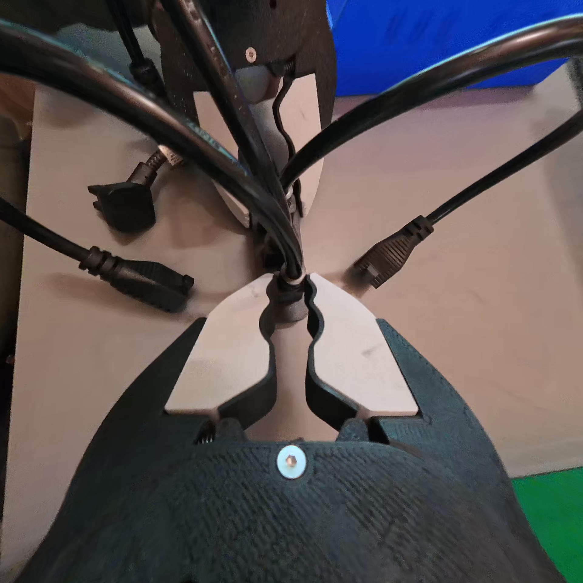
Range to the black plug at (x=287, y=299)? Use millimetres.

162 millimetres

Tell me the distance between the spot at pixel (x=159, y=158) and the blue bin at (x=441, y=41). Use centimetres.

26.3 centimetres

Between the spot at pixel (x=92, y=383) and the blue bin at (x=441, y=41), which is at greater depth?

the blue bin at (x=441, y=41)

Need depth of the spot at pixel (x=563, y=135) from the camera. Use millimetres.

106 millimetres

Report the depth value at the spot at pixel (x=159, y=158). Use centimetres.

19.2 centimetres

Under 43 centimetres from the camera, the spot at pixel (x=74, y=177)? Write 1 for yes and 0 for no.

1

